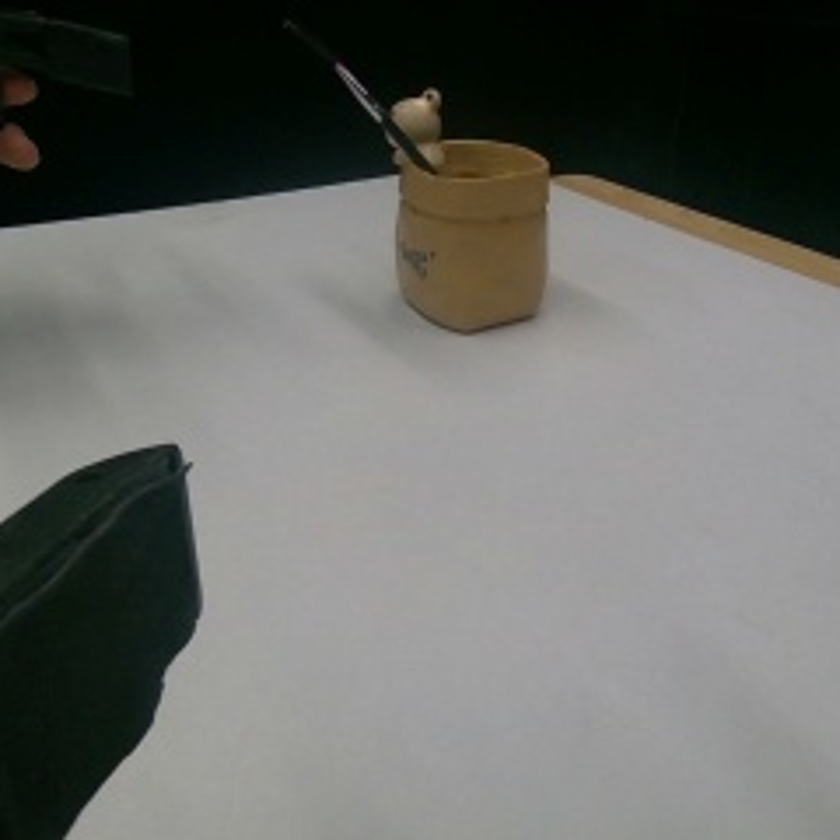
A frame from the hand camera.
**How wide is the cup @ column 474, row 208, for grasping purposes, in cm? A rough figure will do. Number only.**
7

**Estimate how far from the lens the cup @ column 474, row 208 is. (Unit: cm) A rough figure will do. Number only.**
35

